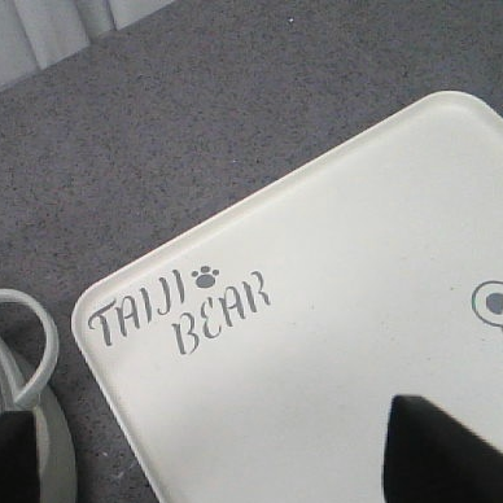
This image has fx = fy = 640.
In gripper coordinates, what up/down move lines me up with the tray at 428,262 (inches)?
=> 3.6 inches down
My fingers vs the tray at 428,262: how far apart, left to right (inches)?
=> 6.7 inches right
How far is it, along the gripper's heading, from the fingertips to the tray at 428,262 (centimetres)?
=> about 34.6 centimetres
